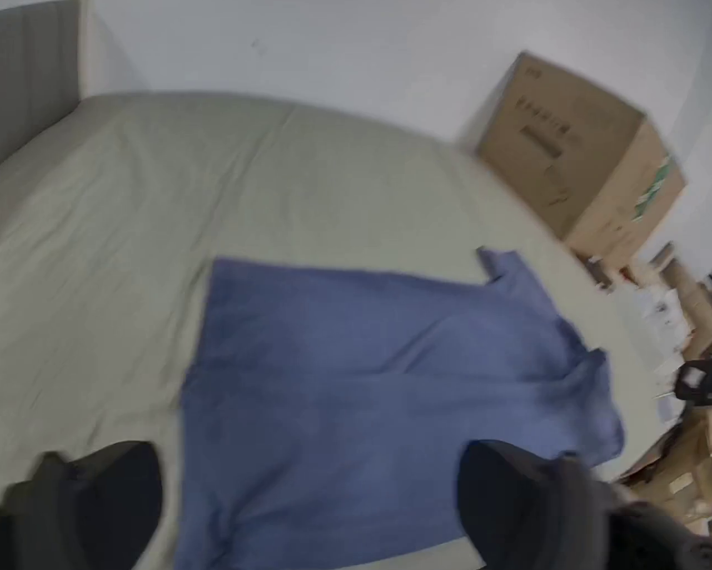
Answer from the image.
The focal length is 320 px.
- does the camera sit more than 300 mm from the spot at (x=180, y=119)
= Yep
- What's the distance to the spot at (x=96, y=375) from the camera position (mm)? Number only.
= 207
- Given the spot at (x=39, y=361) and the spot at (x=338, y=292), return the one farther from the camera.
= spot at (x=338, y=292)
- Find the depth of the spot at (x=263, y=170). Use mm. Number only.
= 565
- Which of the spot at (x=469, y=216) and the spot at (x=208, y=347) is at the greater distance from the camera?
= spot at (x=469, y=216)
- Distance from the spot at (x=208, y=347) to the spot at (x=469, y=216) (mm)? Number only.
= 707
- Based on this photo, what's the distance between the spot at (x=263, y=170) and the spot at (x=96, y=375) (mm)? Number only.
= 472
